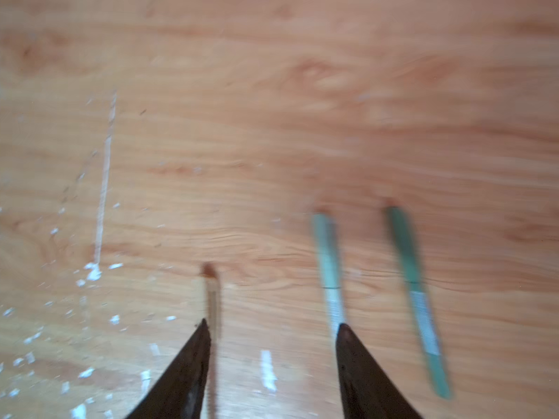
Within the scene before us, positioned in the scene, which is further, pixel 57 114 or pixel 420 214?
pixel 57 114

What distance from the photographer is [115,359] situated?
0.200m

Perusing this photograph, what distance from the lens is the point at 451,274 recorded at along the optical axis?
202mm

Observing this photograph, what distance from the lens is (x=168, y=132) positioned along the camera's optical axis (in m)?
0.229

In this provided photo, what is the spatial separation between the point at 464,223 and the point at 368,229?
0.269 ft

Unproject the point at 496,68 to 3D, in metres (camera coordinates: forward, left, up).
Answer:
(0.228, -0.209, 0.127)

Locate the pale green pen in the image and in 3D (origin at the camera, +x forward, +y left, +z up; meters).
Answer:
[328,261], at (0.198, -0.040, -0.040)

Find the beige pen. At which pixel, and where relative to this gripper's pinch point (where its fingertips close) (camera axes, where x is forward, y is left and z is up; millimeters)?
(212, 301), offset (109, 54, -27)

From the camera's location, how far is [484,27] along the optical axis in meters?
0.235

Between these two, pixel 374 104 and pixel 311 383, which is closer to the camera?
pixel 311 383

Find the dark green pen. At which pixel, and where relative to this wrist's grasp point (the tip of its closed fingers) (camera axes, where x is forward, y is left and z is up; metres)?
[410,261], offset (0.102, -0.111, 0.008)

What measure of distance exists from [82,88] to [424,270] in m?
0.374

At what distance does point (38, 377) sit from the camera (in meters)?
0.199

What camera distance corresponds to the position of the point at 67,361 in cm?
20.1

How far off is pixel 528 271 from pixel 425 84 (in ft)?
0.576

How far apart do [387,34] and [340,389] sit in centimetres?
28.7

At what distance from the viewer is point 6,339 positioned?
205mm

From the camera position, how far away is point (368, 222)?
0.690 feet

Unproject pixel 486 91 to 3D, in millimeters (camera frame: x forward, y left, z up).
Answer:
(225, -196, 105)
